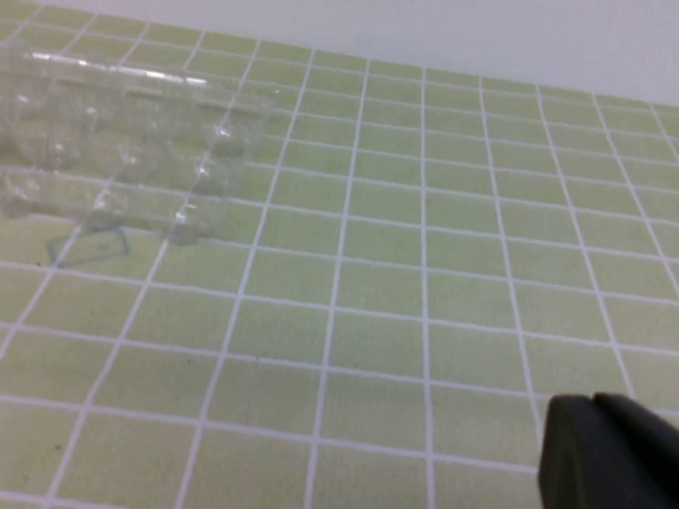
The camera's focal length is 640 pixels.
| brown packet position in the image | not in this picture |
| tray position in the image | x=139, y=127 |
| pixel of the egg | not in view |
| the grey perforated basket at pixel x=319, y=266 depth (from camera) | grey perforated basket not found |
